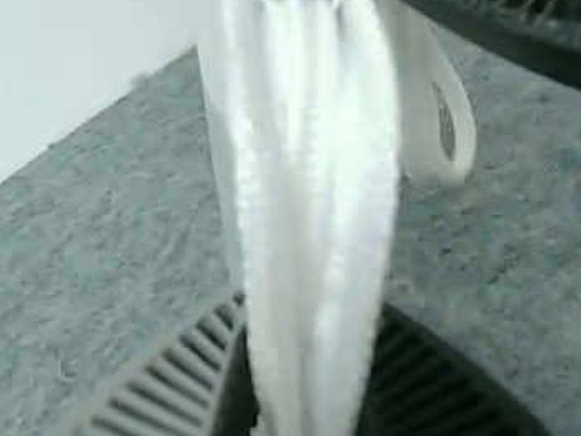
The point at (110,398): less than 61 mm from camera? Write 1 for yes and 0 for no. Answer: 0
Find how much deeper the zipper strip seen at (310,245) is than the point at (501,425) in this image. Tell me briefly. Answer: 20 mm, approximately.
Which of the point at (541,285) and the point at (15,365) is at the front, depth-wise? Answer in a sentence. Answer: The closer one is the point at (541,285).
Between the point at (310,172) and the zipper strip seen at (310,245), what's the distance? Answer in a sentence. Answer: They're about 11 mm apart.
If you measured straight from the point at (501,425) to the point at (506,273) with a ruler, what would you get? Tell me briefly. Answer: About 186 mm apart.
What distance is the point at (506,273) from the camera at? Answer in a sentence. Answer: It's 265 mm away.
Find the depth of the point at (310,172). Tell me briefly. Answer: Looks like 109 mm.
How far does the point at (260,20) lie from the point of view of this shot? Tell me briefly. Answer: About 116 mm.
